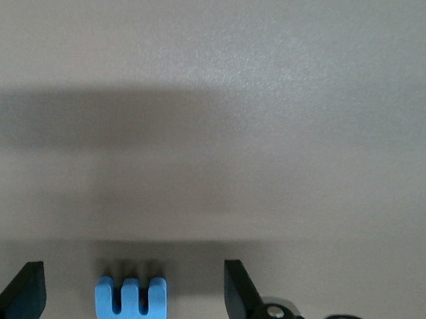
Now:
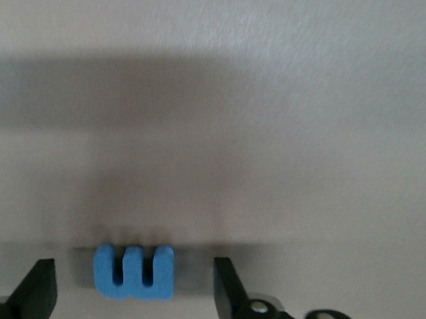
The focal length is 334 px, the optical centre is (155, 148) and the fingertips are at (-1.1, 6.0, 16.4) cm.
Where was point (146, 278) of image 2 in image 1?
[142, 306]
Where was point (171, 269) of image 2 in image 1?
[165, 298]
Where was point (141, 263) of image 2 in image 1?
[137, 293]
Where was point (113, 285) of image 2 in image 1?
[112, 313]
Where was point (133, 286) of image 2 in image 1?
[130, 314]
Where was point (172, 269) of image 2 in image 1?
[165, 298]
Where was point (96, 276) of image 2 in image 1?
[97, 305]
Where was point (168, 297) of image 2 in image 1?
out of view
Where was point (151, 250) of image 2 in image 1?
[147, 281]
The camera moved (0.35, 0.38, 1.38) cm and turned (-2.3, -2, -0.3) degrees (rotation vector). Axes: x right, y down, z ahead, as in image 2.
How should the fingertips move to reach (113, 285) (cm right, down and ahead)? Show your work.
Same point in image 1: (112, 313)
Lens distortion: small
With the camera's turn undone = (112, 313) rotated by (2.3, 2, 0.3) degrees = (124, 296)
Shift in x = 124 - 113 = 11 px
Pixels from centre = 124 - 155 = -31 px
Depth = (focal length * move right - pixels from centre * move ahead) / shift = (334 * 0.35 - (-31) * 1.38) / 11 = (116.9 - (-42.78)) / 11 = 159.68 / 11 = 14.5 cm
Right of the camera = (x - centre x) * depth / focal length = (113 - 155) * 14.5 / 334 = -1.8 cm
Down from the camera = (y - centre y) * depth / focal length = (285 - 148) * 14.5 / 334 = 5.9 cm
Offset = (right, down, depth) - fingertips = (-1.8, 5.9, 14.5) - (-1.1, 6.0, 16.4) = (-0.7, -0.1, -1.9) cm
Between the fingers? yes
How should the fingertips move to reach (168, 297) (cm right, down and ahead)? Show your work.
Same point in image 1: out of view, so can't triangulate
Estimated depth ≈ 14.8 cm
Right of the camera = (x - centre x) * depth / focal length = (168 - 155) * 14.8 / 334 = 0.6 cm
Down from the camera = (y - centre y) * depth / focal length = (297 - 148) * 14.8 / 334 = 6.6 cm
Offset = (right, down, depth) - fingertips = (0.6, 6.6, 14.8) - (-1.1, 6.0, 16.4) = (1.7, 0.6, -1.6) cm
Between the fingers? yes
